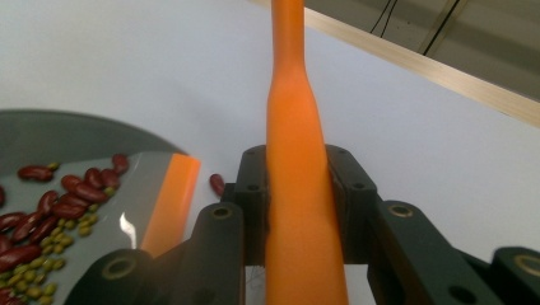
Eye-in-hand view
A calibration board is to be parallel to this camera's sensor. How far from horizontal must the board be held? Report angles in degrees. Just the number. 41
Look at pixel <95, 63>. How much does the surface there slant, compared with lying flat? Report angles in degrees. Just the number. 0
